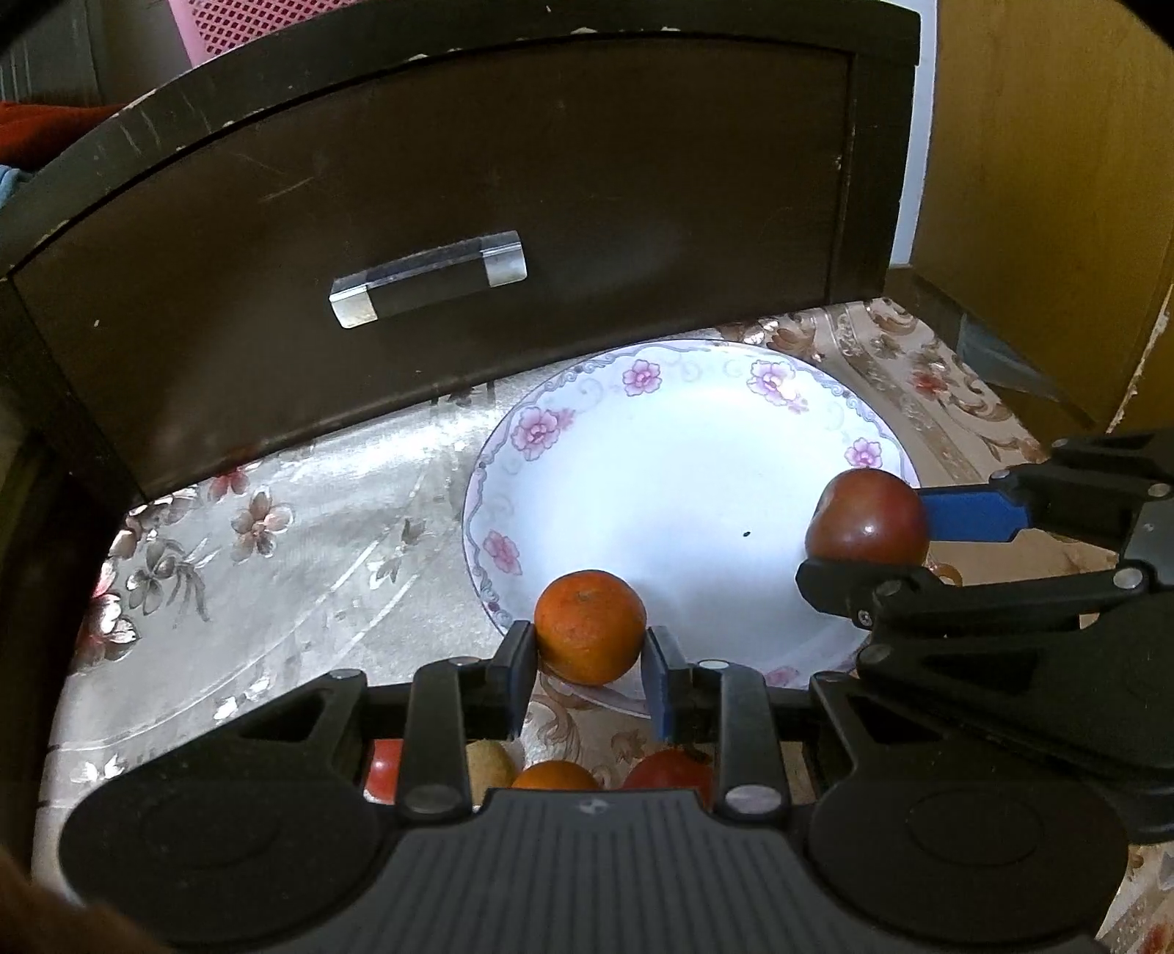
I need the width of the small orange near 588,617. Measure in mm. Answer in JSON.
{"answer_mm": 29}

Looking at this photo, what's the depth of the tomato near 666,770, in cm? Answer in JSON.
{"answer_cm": 14.9}

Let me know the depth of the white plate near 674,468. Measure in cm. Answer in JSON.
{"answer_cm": 23.8}

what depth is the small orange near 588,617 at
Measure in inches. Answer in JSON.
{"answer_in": 5.4}

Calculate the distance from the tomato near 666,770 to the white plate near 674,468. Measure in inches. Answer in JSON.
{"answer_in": 5.2}

